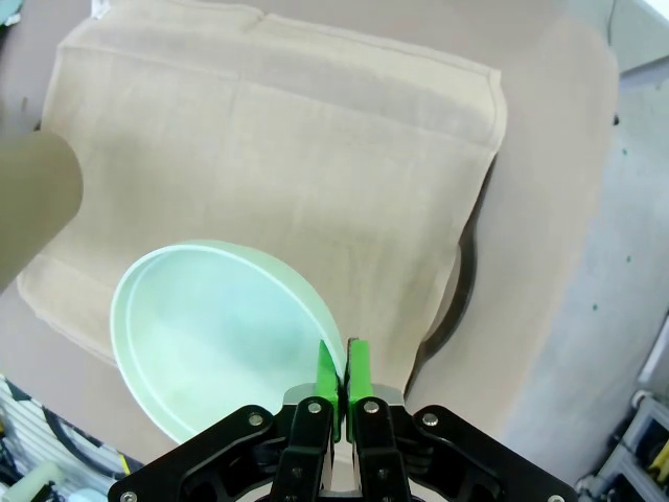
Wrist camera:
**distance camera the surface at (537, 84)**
approximately 27.4cm

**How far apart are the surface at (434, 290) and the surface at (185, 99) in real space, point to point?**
approximately 25.9cm

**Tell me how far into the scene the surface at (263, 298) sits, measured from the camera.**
approximately 15.6cm

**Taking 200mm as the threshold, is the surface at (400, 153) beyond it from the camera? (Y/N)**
Y

